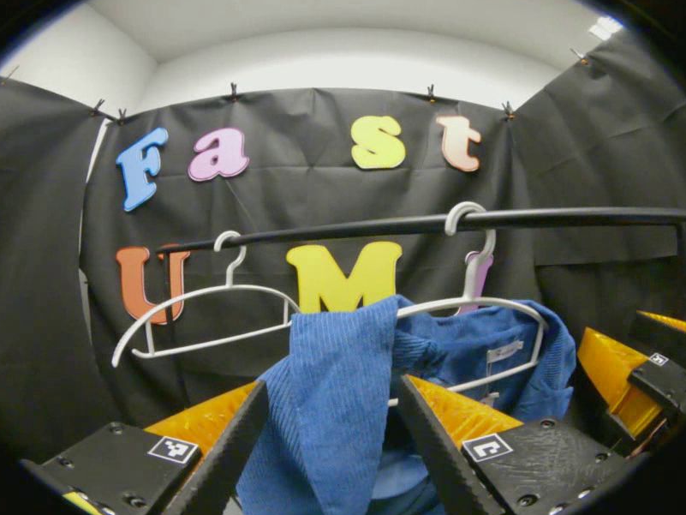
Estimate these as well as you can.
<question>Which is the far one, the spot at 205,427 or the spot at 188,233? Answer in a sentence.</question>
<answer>Of the spot at 205,427 and the spot at 188,233, the one sitting further away is the spot at 188,233.</answer>
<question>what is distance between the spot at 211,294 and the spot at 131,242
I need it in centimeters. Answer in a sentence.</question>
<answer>The real-world distance between the spot at 211,294 and the spot at 131,242 is approximately 36.1 cm.</answer>
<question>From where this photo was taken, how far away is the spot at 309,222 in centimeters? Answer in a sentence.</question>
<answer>The distance from the camera to the spot at 309,222 is 72.7 cm.</answer>
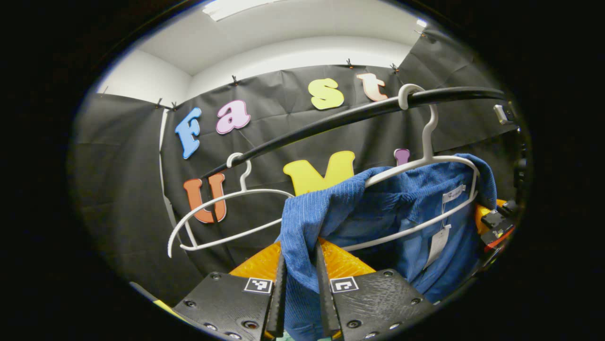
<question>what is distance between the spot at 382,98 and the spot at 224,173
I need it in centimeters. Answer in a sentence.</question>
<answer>The real-world distance between the spot at 382,98 and the spot at 224,173 is approximately 90.3 cm.</answer>
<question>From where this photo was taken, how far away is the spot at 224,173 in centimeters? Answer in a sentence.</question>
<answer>The distance from the camera to the spot at 224,173 is 64.6 cm.</answer>
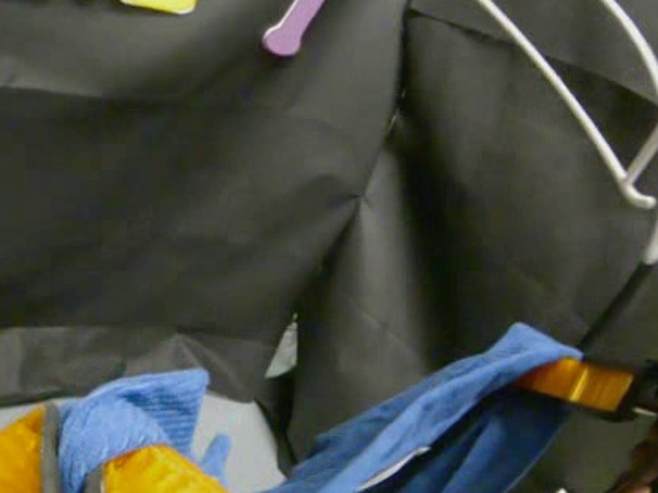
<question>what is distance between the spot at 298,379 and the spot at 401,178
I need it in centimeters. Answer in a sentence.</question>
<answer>The real-world distance between the spot at 298,379 and the spot at 401,178 is approximately 55.1 cm.</answer>
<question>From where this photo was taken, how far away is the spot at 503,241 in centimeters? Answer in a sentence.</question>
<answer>The distance from the camera to the spot at 503,241 is 88.3 cm.</answer>
